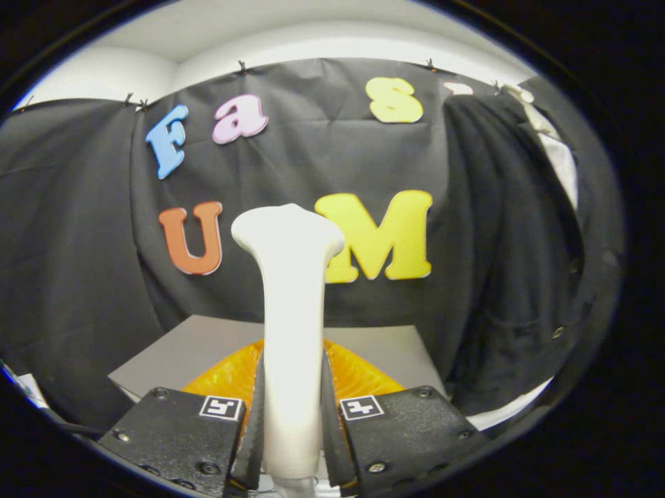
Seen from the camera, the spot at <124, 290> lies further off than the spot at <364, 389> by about 522 mm.
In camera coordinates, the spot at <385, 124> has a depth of 618 mm.
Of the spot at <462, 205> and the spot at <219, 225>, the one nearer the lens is the spot at <462, 205>.
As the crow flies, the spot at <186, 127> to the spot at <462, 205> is 967 mm.
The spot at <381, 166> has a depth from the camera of 648 mm.
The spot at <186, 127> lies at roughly 620 mm from the camera.
